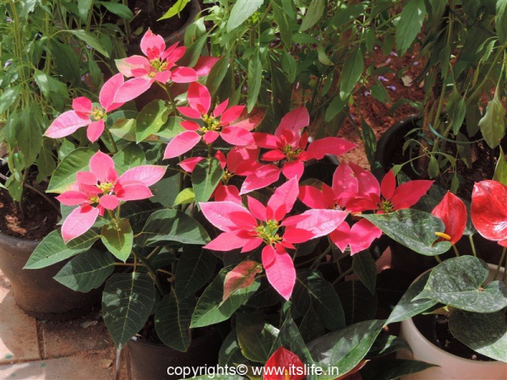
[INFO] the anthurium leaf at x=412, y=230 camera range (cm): 157
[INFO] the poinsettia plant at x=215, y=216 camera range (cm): 155
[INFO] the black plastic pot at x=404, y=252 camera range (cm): 199
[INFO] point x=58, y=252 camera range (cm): 162
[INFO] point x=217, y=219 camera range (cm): 155
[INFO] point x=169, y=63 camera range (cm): 164
